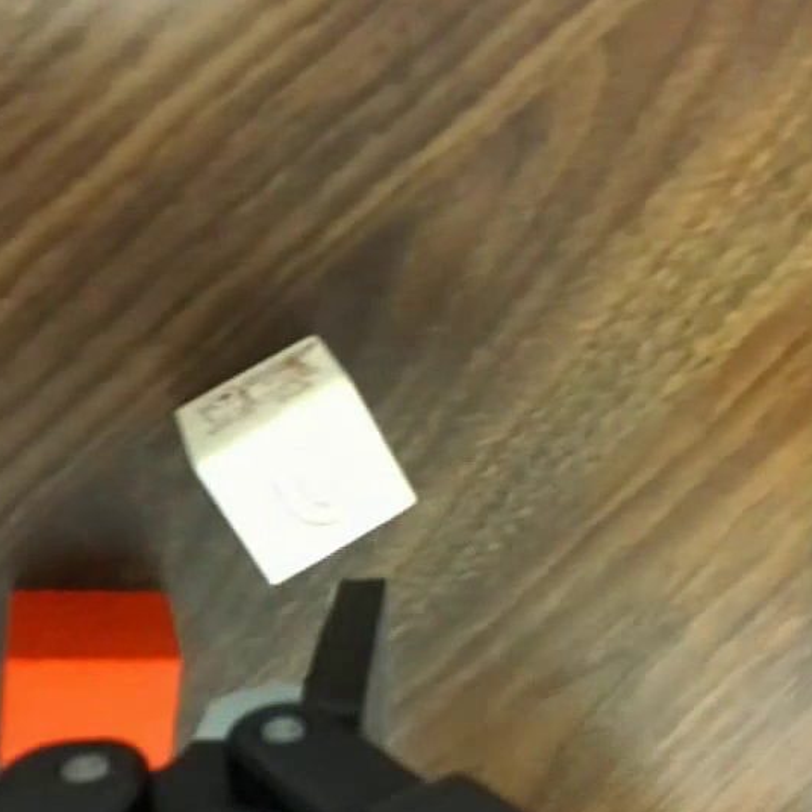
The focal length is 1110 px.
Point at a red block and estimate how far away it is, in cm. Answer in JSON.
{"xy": [90, 671], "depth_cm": 19.5}
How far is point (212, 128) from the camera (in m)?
0.20
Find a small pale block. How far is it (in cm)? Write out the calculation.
Pixel: (303, 470)
Opposite edges: (243, 373), (342, 548)
Size in pixels = √((342 - 243)² + (548 - 373)²) = 201 px
Physical size ≈ 3.8 cm
Distance from the camera = focal length · physical size / size in pixels = 1110 · 3.8 / 201 = 21.0 cm
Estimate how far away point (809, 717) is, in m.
0.30
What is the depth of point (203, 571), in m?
0.23
